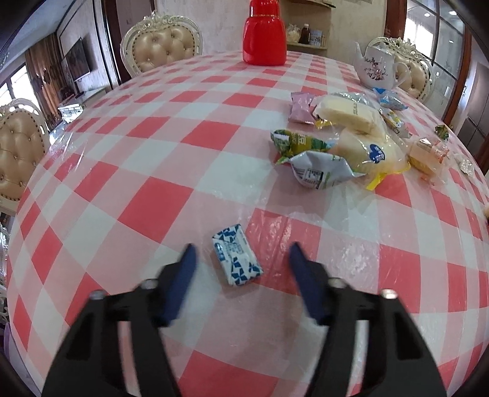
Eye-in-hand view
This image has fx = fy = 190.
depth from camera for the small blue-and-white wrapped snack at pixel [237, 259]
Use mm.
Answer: 110mm
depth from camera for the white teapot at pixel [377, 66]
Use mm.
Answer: 321mm
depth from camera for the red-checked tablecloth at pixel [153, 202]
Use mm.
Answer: 157mm
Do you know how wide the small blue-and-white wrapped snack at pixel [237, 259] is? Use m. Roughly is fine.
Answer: 0.02m
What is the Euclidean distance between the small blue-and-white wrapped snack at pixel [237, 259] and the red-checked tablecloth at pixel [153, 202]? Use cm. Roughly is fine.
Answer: 10cm
